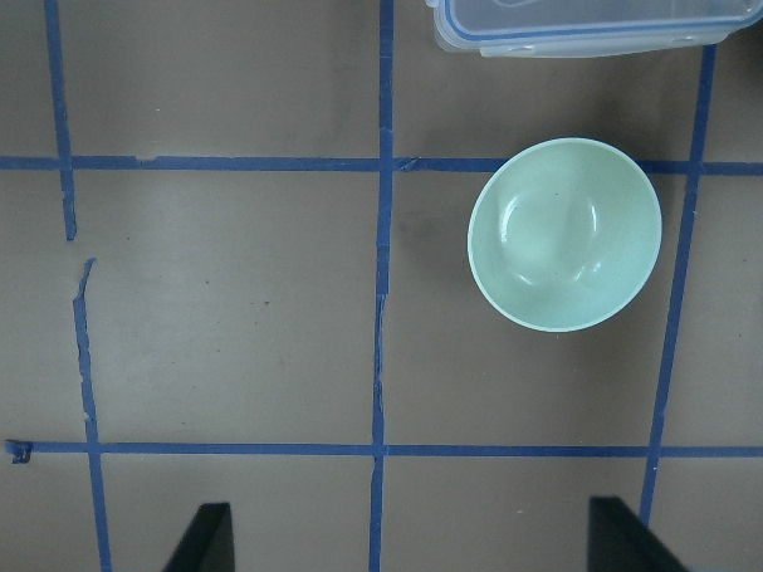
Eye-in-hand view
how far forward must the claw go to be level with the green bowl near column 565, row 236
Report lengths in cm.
30.8
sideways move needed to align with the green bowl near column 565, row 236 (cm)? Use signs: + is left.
-14.6
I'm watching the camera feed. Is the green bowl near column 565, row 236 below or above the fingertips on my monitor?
above
